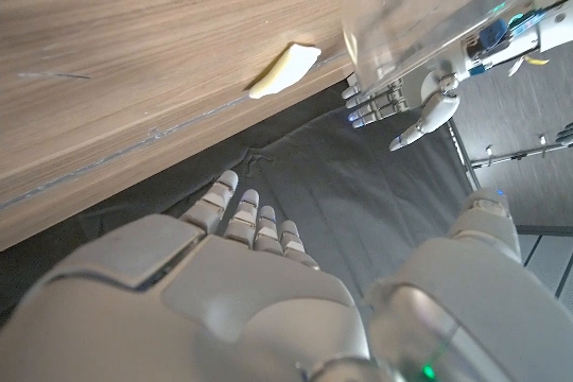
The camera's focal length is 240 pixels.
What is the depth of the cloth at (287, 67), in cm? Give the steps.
Physical size ≈ 10.4 cm
Edges: (259, 98), (310, 44)
Size in pixels = √((310 − 259)² + (98 − 44)²) = 74 px
Depth = focal length × physical size / size in pixels = 240 × 10.4 / 74 = 33.7 cm
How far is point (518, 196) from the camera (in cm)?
177.1
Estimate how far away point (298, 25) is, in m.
0.28
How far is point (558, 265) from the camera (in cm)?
148.2
